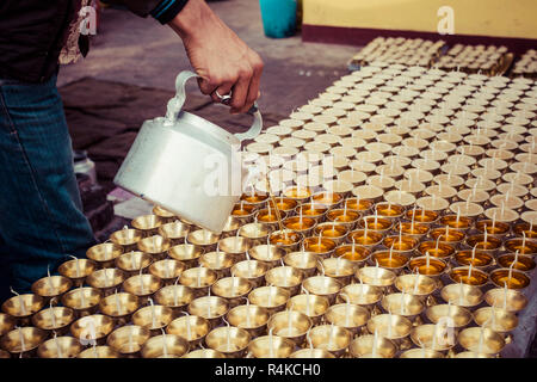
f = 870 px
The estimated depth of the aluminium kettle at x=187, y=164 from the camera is 119.8 centimetres.
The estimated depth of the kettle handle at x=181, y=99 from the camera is 118.4 centimetres.
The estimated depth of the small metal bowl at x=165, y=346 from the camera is 122.2 centimetres.
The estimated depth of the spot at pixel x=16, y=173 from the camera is 161.1 centimetres.
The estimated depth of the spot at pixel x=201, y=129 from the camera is 121.0 centimetres.
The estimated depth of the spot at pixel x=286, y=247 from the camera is 144.9 centimetres.
